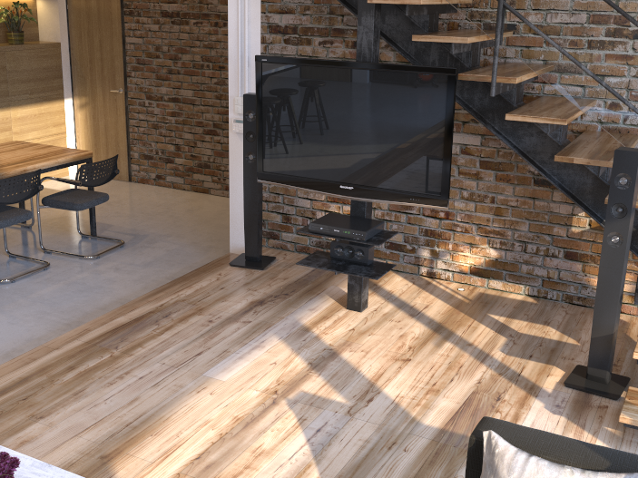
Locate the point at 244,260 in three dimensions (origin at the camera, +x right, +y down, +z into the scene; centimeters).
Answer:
(-53, 16, 574)

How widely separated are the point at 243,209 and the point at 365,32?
169 cm

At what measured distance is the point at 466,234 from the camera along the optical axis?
5.34 metres

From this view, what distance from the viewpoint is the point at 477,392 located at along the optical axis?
399cm

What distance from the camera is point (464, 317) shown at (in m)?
4.89

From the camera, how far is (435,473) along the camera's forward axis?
10.9ft

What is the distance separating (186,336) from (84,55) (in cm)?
519

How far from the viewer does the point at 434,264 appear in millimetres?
5504

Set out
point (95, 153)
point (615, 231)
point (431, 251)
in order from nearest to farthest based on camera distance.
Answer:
point (615, 231) < point (431, 251) < point (95, 153)

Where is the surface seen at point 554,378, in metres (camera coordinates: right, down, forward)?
(1.21, 0.71, 4.15)

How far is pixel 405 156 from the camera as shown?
14.4ft

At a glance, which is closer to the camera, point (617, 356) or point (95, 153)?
point (617, 356)

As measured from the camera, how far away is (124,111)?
8626 mm

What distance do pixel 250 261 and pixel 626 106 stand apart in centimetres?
284

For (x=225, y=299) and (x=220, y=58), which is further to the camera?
(x=220, y=58)

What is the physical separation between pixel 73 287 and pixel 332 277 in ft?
6.18

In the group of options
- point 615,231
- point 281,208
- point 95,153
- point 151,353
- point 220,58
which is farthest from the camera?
point 95,153

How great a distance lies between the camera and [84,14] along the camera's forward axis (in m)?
8.54

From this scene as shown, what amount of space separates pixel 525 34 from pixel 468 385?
5.73 ft

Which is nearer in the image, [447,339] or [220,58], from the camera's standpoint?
[447,339]

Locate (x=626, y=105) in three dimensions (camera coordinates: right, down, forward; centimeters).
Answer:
(143, -62, 377)

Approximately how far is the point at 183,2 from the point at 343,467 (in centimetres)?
585

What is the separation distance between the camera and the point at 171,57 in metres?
8.19
